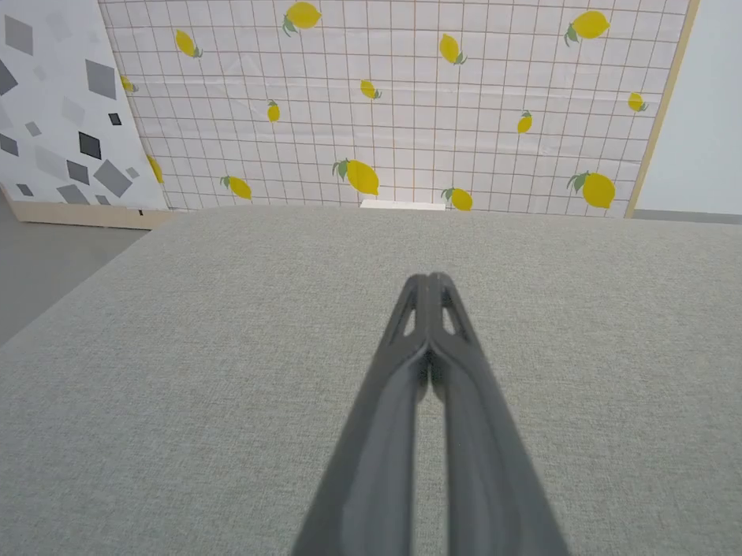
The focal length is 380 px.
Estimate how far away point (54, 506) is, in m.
0.19
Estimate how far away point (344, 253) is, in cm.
37.6
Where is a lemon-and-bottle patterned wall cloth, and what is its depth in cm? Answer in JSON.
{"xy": [464, 98], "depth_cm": 86.1}
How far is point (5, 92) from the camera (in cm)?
90.3
